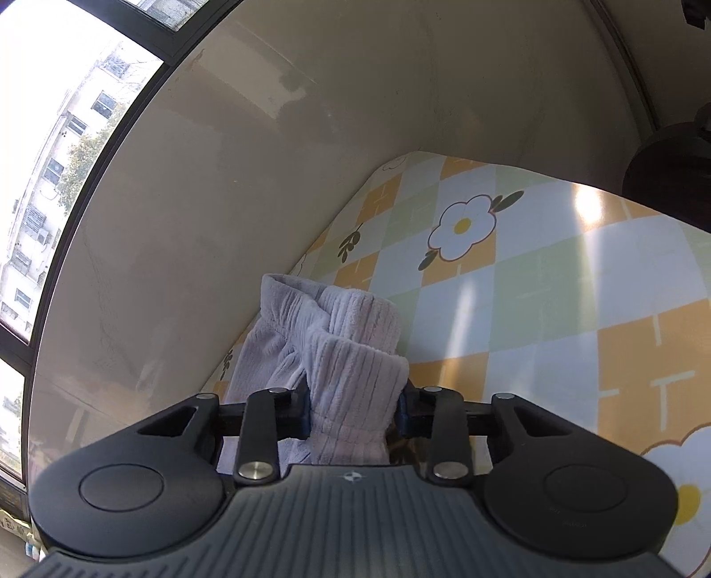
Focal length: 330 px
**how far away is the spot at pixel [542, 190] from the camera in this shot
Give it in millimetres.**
I'd estimate 167mm.

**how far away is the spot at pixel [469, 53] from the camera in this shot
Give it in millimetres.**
I'd estimate 346mm.

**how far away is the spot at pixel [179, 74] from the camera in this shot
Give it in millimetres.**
I'd estimate 268mm.

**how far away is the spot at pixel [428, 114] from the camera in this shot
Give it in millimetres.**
I'd estimate 379mm.

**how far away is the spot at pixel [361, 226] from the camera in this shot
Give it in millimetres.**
I'd estimate 320mm.

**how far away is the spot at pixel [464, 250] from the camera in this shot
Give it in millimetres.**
I'd estimate 192mm.

